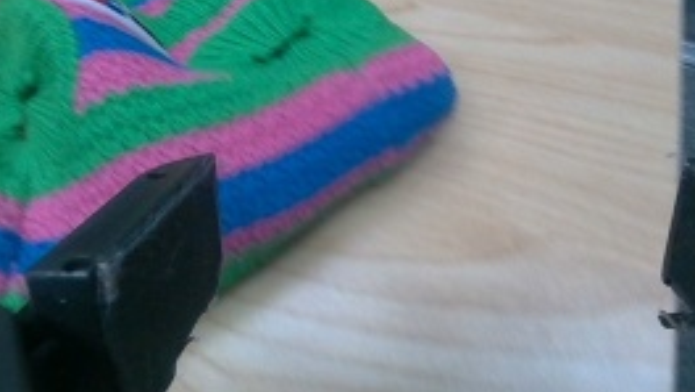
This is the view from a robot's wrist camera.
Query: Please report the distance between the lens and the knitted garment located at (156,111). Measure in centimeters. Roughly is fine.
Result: 15 cm
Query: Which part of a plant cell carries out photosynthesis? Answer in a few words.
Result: The chloroplast
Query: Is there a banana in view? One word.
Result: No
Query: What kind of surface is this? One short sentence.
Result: It is a light surface with a wood-grain pattern.
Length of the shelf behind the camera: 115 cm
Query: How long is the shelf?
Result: 115 cm
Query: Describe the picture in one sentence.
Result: A striped green, pink and blue knitted item lies on a pale wood-grain surface, with black gripper jaws at the left and right.
